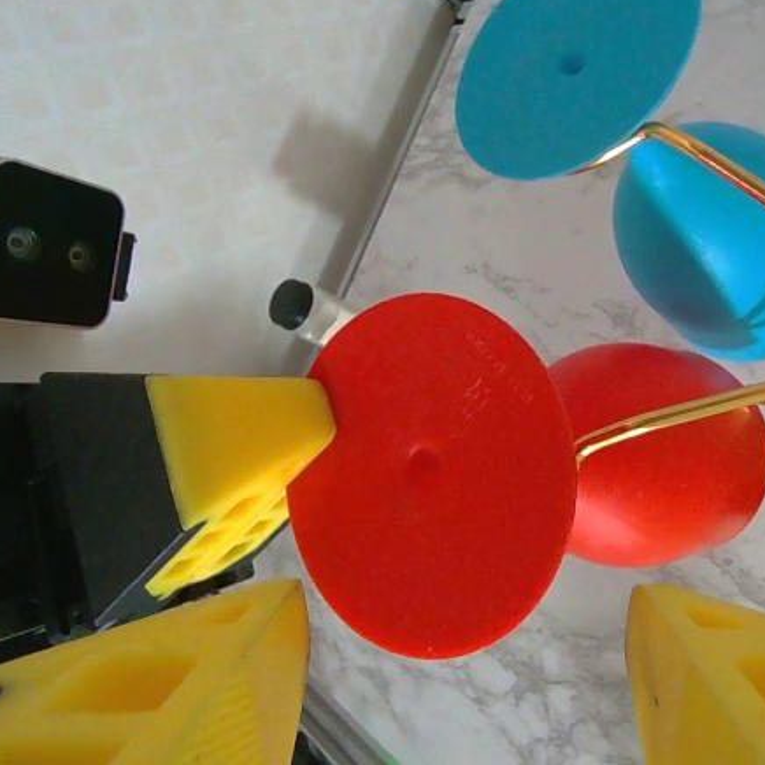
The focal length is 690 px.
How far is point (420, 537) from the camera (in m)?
0.142
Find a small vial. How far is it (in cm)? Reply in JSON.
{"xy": [300, 309], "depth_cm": 58.3}
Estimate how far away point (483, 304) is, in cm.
59.2
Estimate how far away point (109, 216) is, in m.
0.202
